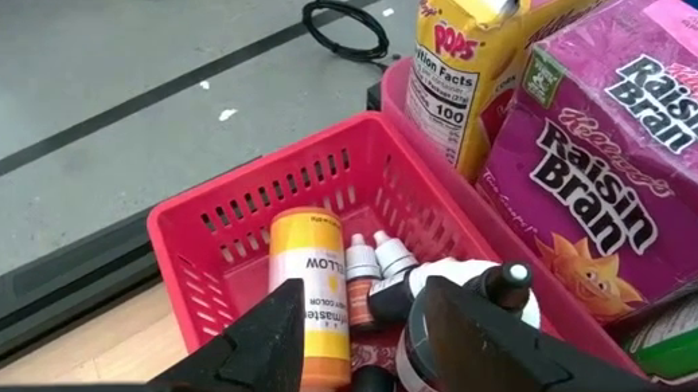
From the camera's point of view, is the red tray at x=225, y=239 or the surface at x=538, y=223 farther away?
the red tray at x=225, y=239

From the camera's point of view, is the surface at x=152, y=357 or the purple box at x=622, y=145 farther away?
the surface at x=152, y=357

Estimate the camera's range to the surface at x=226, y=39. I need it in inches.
60.9 in

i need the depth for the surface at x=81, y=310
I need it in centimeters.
19.8 cm

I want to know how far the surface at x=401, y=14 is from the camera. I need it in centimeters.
158.9 cm

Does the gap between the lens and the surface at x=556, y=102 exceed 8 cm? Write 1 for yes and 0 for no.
1

